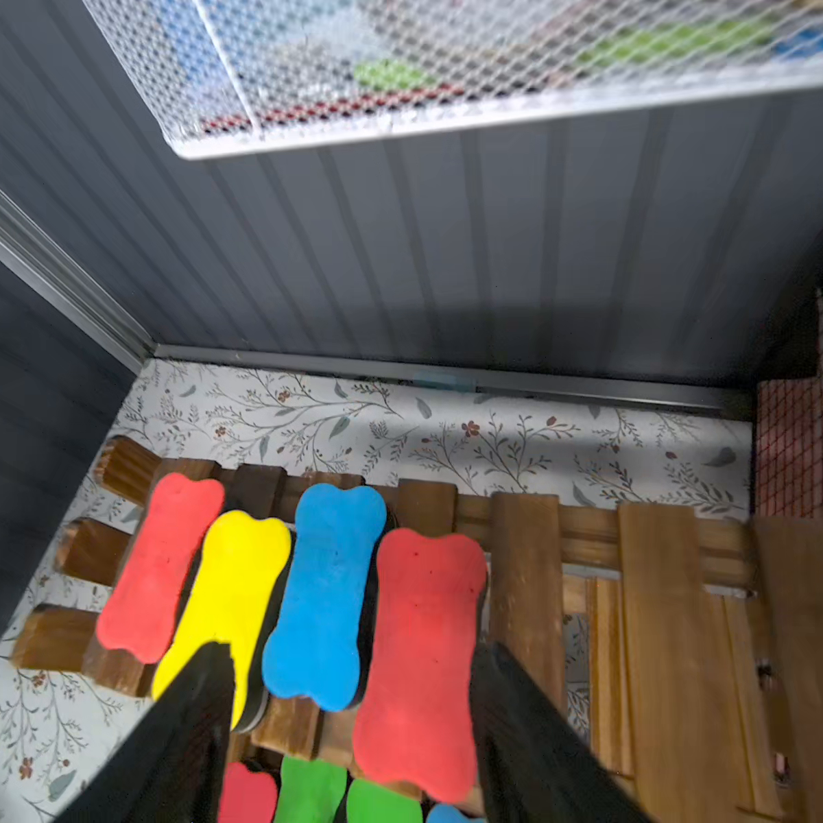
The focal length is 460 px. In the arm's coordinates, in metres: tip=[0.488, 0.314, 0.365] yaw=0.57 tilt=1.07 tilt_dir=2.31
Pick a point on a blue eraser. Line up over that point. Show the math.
Blue eraser: at (309, 658)
Where the gripper would land: (416, 688)
Offset right in the picture: about -0.036 m
Offset up in the picture: about 0.009 m
Picture right, in the arm's axes = (cos(yaw), sin(yaw)) = (cos(0.57), sin(0.57)) = (0.842, 0.540)
Picture up, in the arm's axes = (-sin(yaw), cos(yaw)) = (-0.540, 0.842)
Move = offset right * picture right + offset up * picture up = -0.036 * (0.842, 0.540) + 0.009 * (-0.540, 0.842) = (-0.035, -0.012) m
Target = tip + move = (0.488, 0.314) + (-0.035, -0.012) = (0.453, 0.302) m
Distance to move = sqrt((-0.035)^2 + (-0.012)^2) = 0.037 m
Lined up before moving (within 0.02 m)? 0.037 >= 0.02, so no
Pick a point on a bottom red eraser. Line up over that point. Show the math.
Bottom red eraser: at (414, 744)
Where the gripper would land: (416, 688)
Offset right in the picture: about -0.001 m
Offset up in the picture: about -0.013 m
Picture right, in the arm's axes = (cos(yaw), sin(yaw)) = (cos(0.57), sin(0.57)) = (0.842, 0.540)
Picture up, in the arm's axes = (-sin(yaw), cos(yaw)) = (-0.540, 0.842)
Move = offset right * picture right + offset up * picture up = -0.001 * (0.842, 0.540) + (-0.013) * (-0.540, 0.842) = (0.006, -0.011) m
Target = tip + move = (0.488, 0.314) + (0.006, -0.011) = (0.494, 0.303) m
Distance to move = sqrt(0.006^2 + (-0.011)^2) = 0.013 m
Lined up before moving (within 0.02 m)? 0.013 < 0.02, so yes
